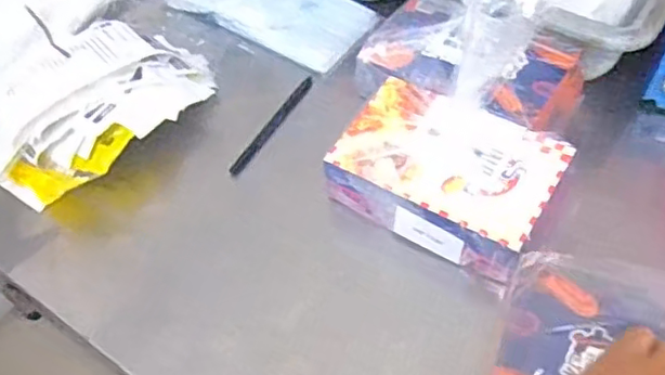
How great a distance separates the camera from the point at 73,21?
0.742m

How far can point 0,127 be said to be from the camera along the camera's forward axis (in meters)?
0.637

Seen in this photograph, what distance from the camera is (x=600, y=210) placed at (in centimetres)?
72.6

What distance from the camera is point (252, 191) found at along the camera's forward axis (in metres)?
0.655

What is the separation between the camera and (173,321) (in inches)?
25.86

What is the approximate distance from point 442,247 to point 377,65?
0.192 meters

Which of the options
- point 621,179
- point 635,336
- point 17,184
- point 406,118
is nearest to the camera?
point 635,336

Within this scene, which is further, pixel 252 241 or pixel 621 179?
pixel 621 179

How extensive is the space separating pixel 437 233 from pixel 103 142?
1.041 feet

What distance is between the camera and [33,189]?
0.629 m

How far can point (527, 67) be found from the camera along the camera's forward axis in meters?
0.591

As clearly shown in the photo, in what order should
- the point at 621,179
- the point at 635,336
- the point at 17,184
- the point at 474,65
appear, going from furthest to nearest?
the point at 621,179, the point at 17,184, the point at 474,65, the point at 635,336

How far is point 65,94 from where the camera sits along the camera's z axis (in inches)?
23.75

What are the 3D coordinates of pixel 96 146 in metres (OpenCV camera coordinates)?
(-0.219, -0.038, 0.620)

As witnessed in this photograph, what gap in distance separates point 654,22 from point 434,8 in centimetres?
20.0

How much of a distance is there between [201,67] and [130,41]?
8.2 cm

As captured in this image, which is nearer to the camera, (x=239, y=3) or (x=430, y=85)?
(x=430, y=85)

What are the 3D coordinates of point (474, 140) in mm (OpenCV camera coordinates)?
(117, -39, 549)

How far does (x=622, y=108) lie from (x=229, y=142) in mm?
406

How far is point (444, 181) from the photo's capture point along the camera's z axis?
0.532 m

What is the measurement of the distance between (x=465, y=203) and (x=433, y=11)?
229 millimetres

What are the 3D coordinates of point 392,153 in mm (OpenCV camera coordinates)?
(50, -28, 550)

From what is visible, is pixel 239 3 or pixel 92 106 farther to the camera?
pixel 239 3
